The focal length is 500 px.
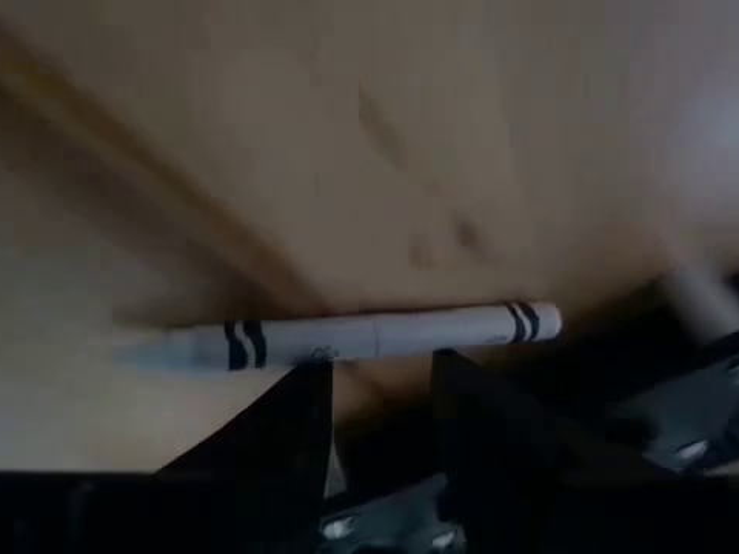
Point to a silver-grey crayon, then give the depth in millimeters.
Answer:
(365, 334), 96 millimeters

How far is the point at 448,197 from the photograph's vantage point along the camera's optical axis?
77mm

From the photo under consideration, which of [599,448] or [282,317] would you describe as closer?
[599,448]

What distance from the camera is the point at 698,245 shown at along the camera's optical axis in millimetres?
114

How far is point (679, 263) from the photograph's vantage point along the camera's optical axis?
0.389 feet

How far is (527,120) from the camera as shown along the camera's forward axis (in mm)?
69

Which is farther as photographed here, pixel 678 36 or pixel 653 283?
pixel 653 283

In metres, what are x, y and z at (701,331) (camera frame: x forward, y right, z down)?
(0.122, 0.078, 0.013)

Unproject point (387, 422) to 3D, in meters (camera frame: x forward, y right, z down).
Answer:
(0.139, 0.005, 0.040)

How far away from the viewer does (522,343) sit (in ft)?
0.419

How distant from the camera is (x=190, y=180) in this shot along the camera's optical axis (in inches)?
2.36

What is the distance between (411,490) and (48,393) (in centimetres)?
8.7

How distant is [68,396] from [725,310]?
0.143 m

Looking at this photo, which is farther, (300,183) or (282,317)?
(282,317)

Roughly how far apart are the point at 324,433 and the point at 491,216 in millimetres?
47

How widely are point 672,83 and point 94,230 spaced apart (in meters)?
0.081

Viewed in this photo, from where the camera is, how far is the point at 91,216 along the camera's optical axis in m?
0.060

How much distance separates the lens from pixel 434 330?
0.102 metres
